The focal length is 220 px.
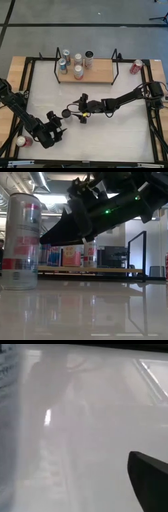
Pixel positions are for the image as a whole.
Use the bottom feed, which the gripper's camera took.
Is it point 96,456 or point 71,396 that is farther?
point 71,396

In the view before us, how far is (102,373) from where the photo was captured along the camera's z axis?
35.4 cm

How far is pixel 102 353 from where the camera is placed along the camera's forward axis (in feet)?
1.338

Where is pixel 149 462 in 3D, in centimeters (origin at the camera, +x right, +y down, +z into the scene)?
(2.7, 1.5, 10.1)

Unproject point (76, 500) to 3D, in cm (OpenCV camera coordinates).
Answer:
(-0.7, 6.3, 19.0)

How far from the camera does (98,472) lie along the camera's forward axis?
21.7 centimetres

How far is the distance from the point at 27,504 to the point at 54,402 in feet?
0.460

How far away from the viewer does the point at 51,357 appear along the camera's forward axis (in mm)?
356

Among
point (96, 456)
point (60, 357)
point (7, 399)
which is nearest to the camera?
point (7, 399)

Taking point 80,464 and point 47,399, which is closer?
point 80,464

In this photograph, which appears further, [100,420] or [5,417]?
[100,420]

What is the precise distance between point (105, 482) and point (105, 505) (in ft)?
0.078

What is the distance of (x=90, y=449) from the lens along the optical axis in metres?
0.235

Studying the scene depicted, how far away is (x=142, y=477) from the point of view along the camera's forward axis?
0.102m

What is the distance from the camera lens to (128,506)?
20.0cm

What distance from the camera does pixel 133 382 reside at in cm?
35.5

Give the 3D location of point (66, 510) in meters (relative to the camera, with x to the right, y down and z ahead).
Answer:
(-0.015, 0.068, 0.180)

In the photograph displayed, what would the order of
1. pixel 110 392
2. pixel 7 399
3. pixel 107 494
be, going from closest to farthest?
pixel 7 399, pixel 107 494, pixel 110 392

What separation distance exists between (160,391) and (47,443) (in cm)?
20.9

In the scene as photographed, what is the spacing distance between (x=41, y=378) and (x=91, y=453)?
0.140 metres

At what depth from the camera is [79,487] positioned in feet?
0.653

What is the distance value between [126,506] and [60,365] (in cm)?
23.2

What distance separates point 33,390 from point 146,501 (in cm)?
22.1
